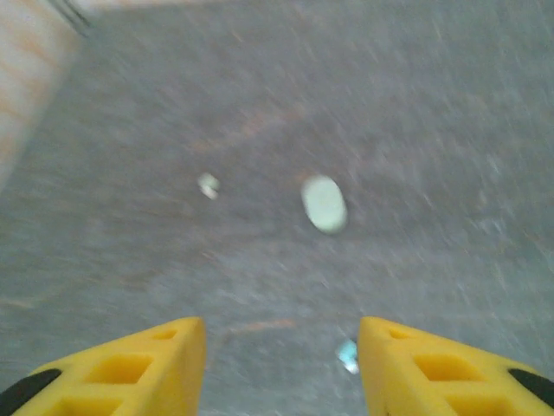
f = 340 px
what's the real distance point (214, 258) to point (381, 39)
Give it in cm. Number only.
36.7
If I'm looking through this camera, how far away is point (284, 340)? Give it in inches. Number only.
13.8
